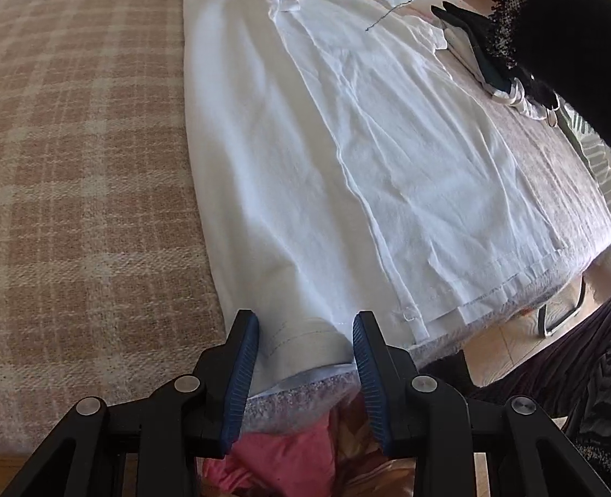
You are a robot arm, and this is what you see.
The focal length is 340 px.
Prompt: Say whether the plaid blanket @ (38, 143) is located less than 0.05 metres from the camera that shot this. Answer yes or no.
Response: No.

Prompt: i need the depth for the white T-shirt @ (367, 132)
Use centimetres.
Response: Maybe 21.4 centimetres.

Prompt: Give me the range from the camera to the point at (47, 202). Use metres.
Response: The point at (47, 202) sits about 0.115 metres away.

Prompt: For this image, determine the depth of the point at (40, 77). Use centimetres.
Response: The camera is 14.1 centimetres from the point at (40, 77).

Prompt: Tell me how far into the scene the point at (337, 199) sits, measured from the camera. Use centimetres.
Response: Roughly 17.3 centimetres.

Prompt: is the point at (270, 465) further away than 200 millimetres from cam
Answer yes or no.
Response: Yes.

